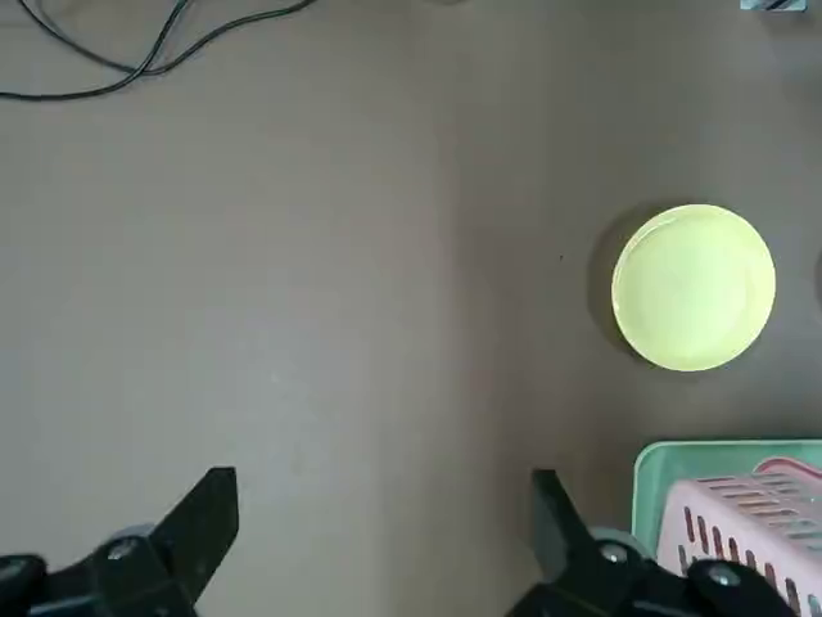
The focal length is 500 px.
**If one sentence says the yellow plate @ 695,275 is not left of centre and another says the yellow plate @ 695,275 is not right of centre, which sentence is correct, the first or the second?**
The first.

**For a narrow frame that holds only half the photo, right or left, which half should go in so the part of the pink basket @ 758,519 is included?**
Right.

